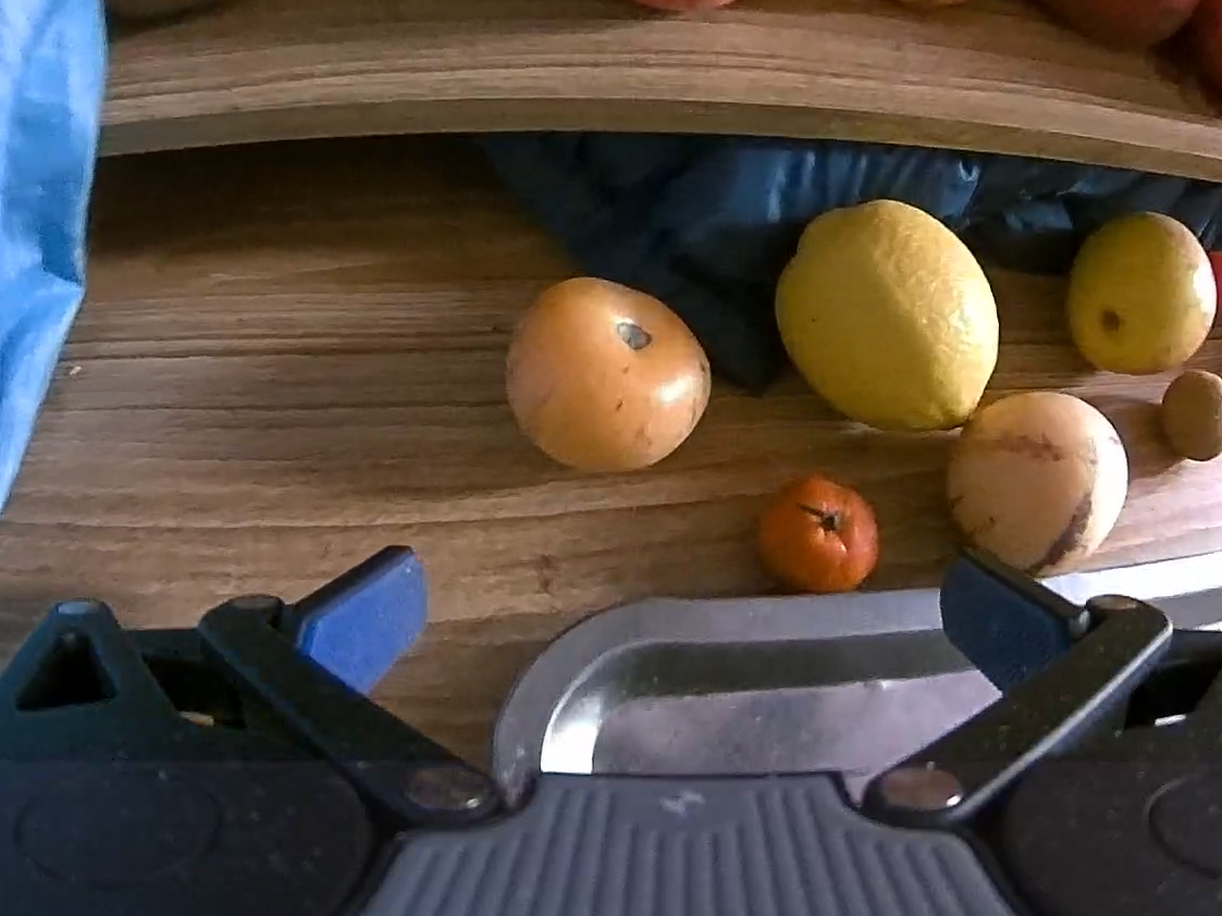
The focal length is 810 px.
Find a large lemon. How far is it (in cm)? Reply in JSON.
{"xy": [885, 308], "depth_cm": 18.6}
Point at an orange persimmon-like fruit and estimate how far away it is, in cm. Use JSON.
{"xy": [607, 372], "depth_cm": 17.6}
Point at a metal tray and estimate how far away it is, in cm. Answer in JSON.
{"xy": [770, 681], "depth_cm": 17.9}
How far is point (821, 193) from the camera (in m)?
0.211
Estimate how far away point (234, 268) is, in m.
0.214
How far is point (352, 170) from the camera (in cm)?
23.7
